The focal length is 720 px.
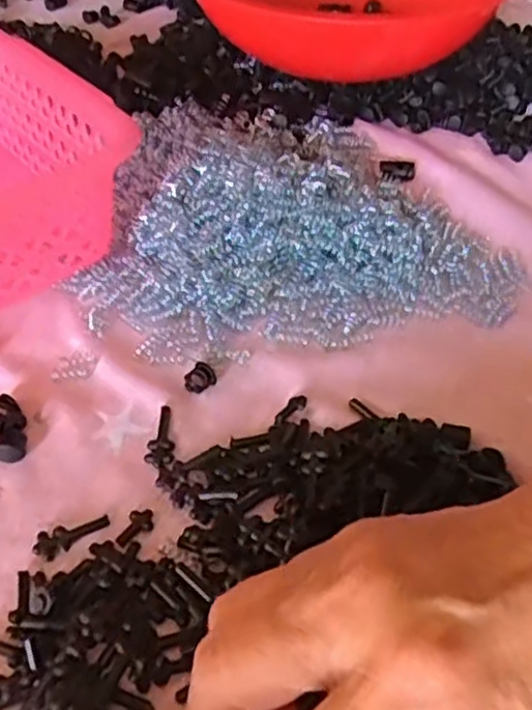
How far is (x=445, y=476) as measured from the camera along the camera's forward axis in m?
0.288

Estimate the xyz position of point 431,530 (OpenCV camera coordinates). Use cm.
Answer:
(5.0, 5.2, 22.1)

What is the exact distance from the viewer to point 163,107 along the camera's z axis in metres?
0.476

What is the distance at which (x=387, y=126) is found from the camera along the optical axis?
0.492 metres

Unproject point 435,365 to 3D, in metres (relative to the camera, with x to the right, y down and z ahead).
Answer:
(0.083, 0.005, 0.352)

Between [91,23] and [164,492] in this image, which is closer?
[164,492]

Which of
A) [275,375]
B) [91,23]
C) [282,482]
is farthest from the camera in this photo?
[91,23]

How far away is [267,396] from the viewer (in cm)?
34.0

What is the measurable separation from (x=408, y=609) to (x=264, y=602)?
0.139ft

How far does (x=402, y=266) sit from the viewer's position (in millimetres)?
382

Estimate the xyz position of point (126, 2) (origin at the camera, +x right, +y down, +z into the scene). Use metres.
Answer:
(-0.129, -0.326, 0.639)

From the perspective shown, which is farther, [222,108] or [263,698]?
[222,108]

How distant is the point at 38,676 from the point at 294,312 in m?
0.196

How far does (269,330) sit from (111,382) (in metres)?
0.082

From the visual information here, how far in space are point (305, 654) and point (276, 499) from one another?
107mm

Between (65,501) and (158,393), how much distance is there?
63mm

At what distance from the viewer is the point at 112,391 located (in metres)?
0.340

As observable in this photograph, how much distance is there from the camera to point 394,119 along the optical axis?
0.499 meters

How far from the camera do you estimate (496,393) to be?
34.1 cm

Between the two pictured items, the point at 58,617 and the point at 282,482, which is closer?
the point at 58,617

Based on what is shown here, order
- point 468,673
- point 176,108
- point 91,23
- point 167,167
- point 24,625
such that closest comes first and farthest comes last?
1. point 468,673
2. point 24,625
3. point 167,167
4. point 176,108
5. point 91,23

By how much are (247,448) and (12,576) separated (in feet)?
0.343

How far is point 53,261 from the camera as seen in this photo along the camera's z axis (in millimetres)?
357
